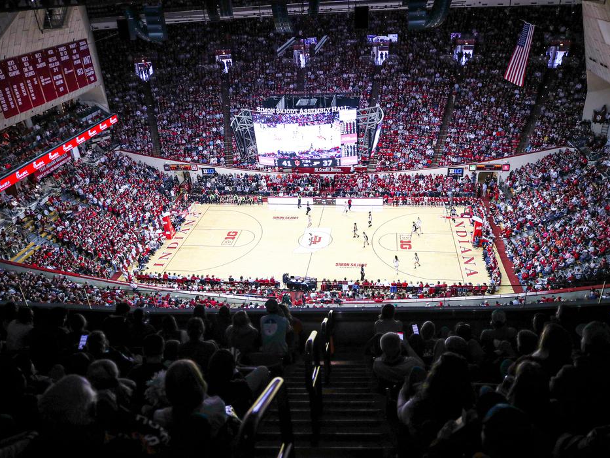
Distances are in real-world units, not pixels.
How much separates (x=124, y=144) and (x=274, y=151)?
12.6 meters

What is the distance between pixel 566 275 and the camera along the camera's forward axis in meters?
19.0

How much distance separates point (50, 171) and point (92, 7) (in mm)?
12659

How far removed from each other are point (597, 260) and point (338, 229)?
47.7ft

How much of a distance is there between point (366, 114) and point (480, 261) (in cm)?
1401

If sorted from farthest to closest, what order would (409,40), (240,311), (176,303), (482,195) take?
1. (409,40)
2. (482,195)
3. (176,303)
4. (240,311)

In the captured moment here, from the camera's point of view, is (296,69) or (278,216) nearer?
(278,216)

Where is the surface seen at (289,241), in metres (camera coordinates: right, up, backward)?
(-0.96, -0.78, -28.55)

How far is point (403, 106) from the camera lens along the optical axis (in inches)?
1447

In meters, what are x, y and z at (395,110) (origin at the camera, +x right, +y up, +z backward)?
(7.19, 9.34, -36.70)

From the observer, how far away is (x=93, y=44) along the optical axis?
3379cm

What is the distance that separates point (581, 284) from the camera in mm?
16219

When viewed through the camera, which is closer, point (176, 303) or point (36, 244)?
point (176, 303)

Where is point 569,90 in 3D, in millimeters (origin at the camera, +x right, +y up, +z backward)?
(18719, 9799, -32787)

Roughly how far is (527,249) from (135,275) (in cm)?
2023

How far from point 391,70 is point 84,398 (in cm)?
3936

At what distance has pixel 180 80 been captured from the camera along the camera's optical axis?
131 feet

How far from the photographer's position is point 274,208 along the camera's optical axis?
33.3 m

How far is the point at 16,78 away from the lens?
2598 cm

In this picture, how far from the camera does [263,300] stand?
19.2m

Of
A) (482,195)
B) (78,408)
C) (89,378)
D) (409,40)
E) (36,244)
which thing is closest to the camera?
(78,408)

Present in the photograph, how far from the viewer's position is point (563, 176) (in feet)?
89.0

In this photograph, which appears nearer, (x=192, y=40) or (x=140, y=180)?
(x=140, y=180)
